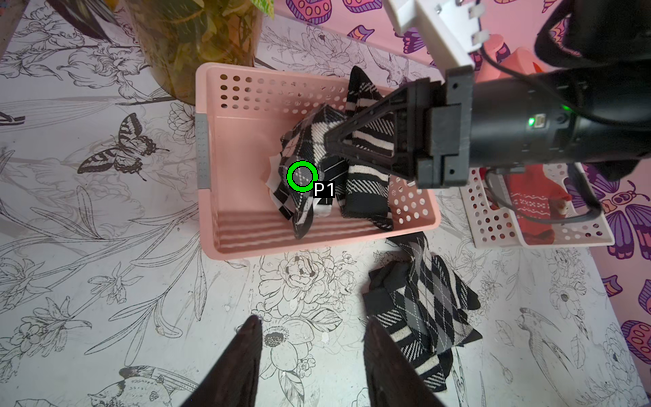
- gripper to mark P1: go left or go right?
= left
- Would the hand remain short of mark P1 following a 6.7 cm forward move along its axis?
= yes
